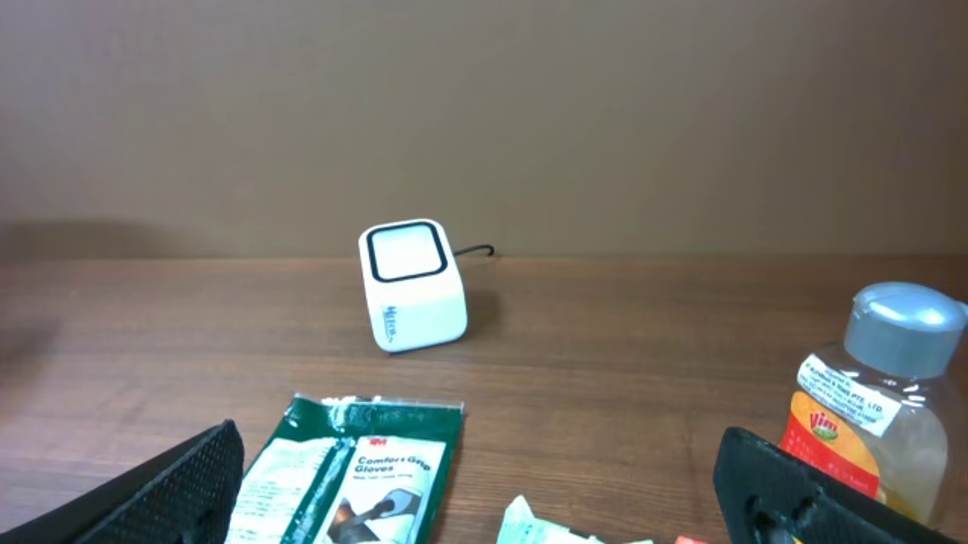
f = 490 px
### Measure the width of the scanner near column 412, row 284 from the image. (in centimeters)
8.9 centimeters

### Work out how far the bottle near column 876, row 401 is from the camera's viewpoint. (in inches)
8.0 inches

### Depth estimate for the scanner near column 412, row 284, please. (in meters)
0.451 meters

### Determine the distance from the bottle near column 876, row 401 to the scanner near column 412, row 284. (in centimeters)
33.9 centimeters

